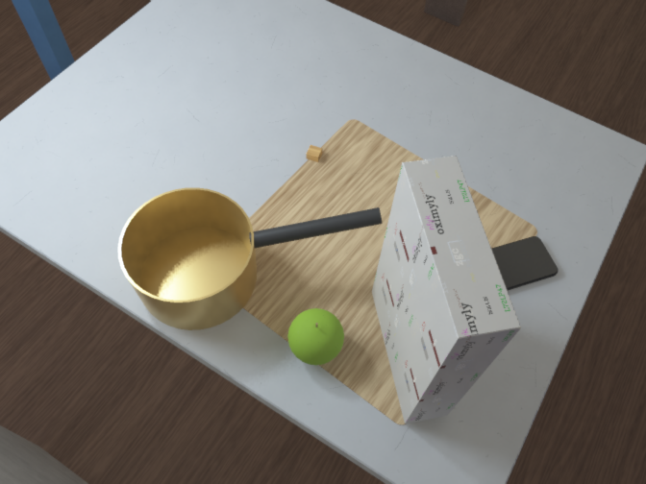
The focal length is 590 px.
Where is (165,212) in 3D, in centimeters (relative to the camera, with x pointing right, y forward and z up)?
(-21.8, 82.1, 4.1)

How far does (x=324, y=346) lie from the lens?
727mm

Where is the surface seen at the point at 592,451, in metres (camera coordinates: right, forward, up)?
(0.765, 1.649, -0.596)

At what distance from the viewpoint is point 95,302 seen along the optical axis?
183.6 cm

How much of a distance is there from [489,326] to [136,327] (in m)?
1.498

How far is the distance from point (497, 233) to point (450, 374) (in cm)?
37.1

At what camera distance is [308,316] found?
0.743 m

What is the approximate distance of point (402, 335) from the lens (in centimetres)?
68.3

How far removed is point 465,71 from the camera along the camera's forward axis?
3.496ft

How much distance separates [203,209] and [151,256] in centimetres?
10.1

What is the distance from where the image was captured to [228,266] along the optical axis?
0.842 meters

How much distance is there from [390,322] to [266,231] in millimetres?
196

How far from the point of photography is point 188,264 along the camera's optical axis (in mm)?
841

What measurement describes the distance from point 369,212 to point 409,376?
0.694ft

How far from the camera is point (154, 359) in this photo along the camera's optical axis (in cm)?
175.0

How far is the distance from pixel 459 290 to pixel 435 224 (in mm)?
69

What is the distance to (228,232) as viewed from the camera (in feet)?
2.854

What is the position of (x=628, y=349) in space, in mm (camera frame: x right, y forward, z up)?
(951, 1809, -334)
